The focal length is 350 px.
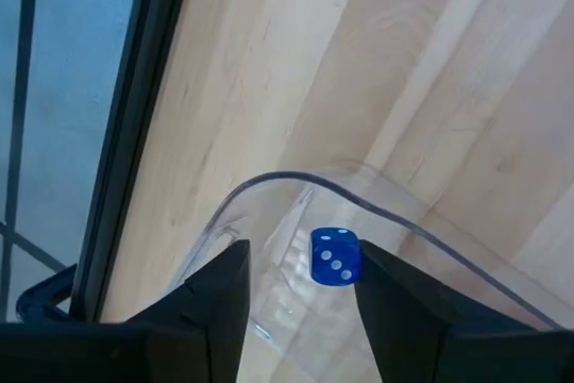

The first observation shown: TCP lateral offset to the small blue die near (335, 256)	1 centimeter right
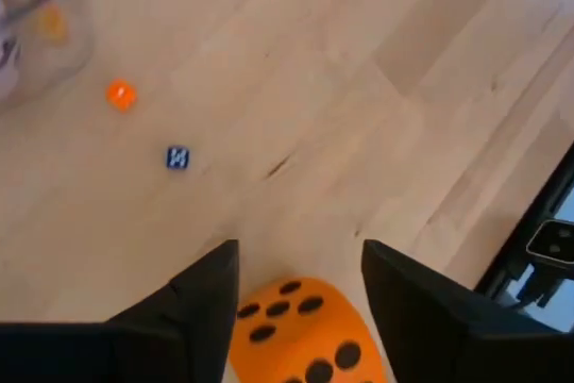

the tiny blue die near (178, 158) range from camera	24 centimeters
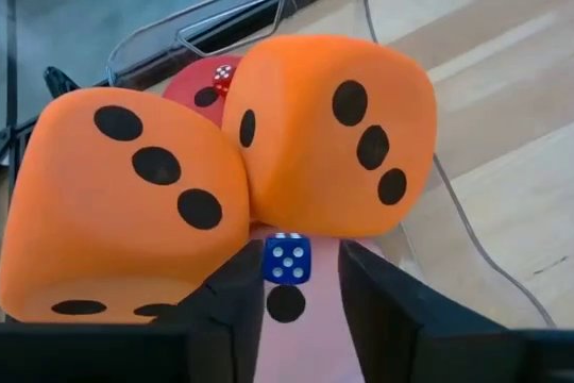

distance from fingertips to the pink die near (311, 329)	5 centimeters
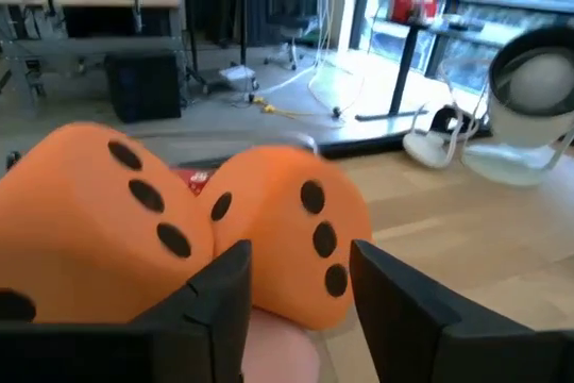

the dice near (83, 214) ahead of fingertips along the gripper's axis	1 centimeter
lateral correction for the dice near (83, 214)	left
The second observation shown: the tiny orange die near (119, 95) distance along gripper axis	14 centimeters
